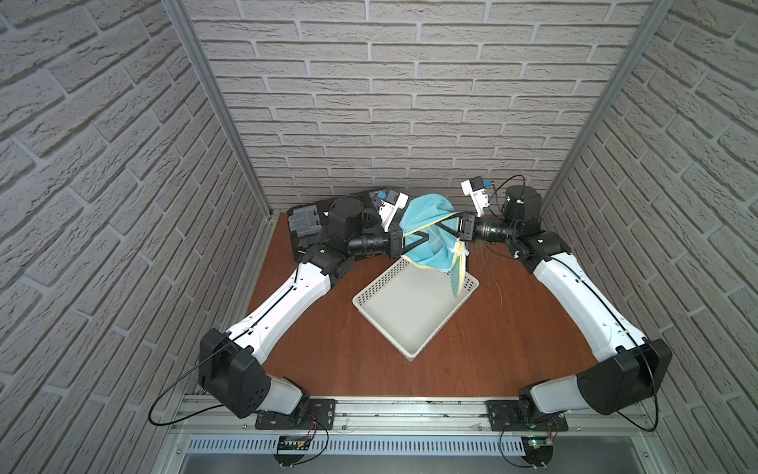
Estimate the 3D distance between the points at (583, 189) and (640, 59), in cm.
38.4
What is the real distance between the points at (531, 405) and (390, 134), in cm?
88.0
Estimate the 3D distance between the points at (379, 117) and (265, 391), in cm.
82.5
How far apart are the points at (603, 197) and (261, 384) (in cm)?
105.0
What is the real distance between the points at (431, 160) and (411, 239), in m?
0.522
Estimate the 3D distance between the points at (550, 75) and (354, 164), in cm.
68.5
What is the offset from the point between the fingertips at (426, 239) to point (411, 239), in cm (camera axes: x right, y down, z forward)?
-3.5, -0.1, -0.4
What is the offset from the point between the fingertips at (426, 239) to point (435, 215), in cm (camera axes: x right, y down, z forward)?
1.9, -5.5, -0.1
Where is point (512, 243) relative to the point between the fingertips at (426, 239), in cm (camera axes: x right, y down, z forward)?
15.8, 0.7, -9.4
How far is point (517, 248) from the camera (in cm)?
55.4
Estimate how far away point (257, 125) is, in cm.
96.7
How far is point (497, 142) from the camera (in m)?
1.015
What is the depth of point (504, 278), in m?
1.034
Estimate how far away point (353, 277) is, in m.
1.026
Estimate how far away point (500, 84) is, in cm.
86.4
